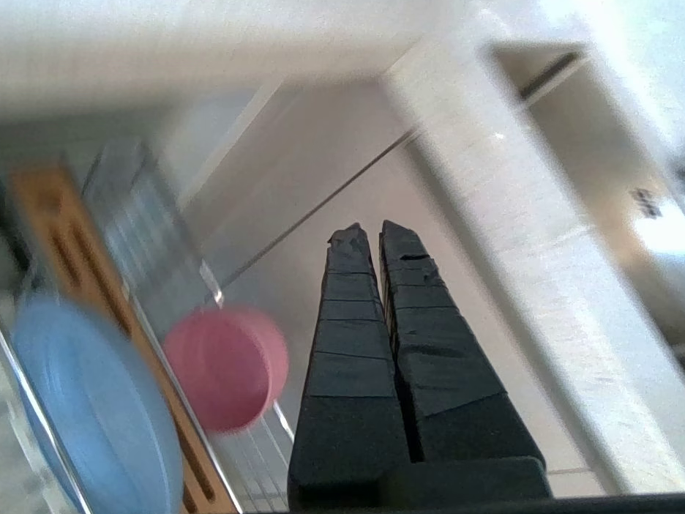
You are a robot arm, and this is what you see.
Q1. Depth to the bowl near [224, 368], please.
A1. It's 43.3 centimeters away.

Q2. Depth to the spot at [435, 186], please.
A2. It's 38.2 centimeters away.

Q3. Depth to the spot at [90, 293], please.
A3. It's 41.7 centimeters away.

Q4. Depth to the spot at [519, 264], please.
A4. It's 35.2 centimeters away.

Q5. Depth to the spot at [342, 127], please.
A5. It's 43.4 centimeters away.

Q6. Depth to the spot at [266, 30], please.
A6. It's 24.5 centimeters away.

